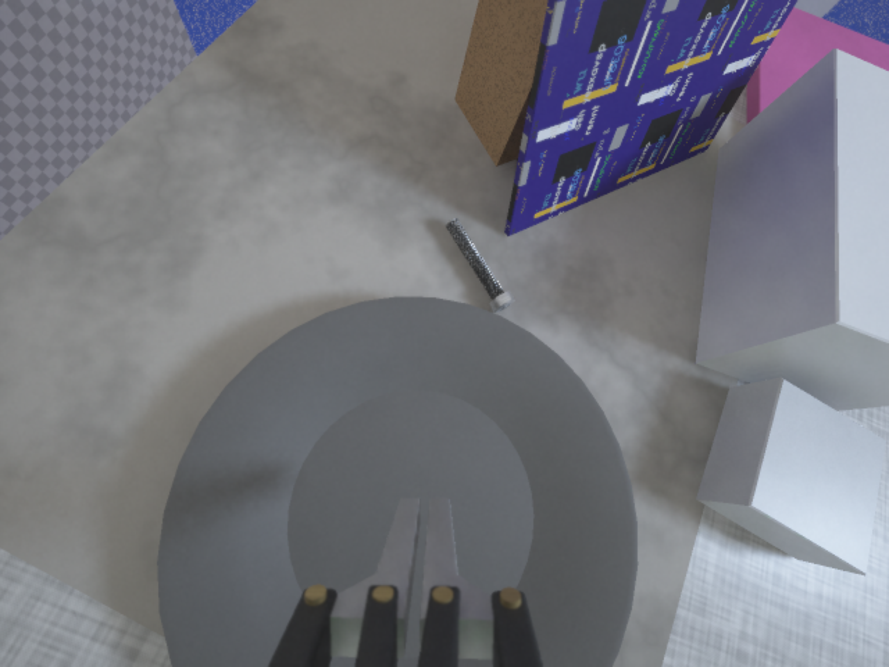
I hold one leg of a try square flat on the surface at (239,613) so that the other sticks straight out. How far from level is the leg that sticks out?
67 degrees.
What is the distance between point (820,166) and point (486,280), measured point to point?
0.16 m.
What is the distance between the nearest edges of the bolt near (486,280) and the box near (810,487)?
0.13 m.
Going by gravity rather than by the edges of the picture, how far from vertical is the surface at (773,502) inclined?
90 degrees.
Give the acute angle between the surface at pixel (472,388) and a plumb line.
67 degrees.
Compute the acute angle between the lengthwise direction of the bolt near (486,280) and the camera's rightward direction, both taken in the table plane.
59 degrees.
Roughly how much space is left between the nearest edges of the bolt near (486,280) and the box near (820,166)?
0.11 m.
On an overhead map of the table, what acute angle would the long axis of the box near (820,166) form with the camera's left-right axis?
73 degrees.
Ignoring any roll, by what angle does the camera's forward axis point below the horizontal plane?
71 degrees.
